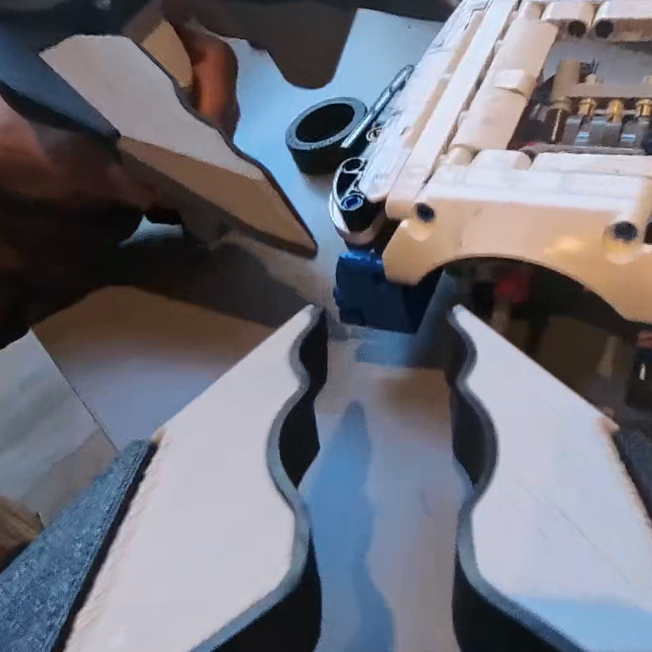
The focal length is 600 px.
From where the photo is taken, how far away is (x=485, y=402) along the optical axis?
100 millimetres

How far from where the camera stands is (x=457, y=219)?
144mm

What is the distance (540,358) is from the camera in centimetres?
18.5

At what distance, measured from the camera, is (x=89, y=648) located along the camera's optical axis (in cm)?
6.5

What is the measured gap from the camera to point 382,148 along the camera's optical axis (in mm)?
172

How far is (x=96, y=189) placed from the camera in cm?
27.0

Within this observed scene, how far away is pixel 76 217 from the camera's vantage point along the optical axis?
0.295 meters

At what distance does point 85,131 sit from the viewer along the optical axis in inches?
7.50

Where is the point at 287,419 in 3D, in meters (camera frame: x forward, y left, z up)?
(0.099, 0.006, -0.016)

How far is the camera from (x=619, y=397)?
0.165 m
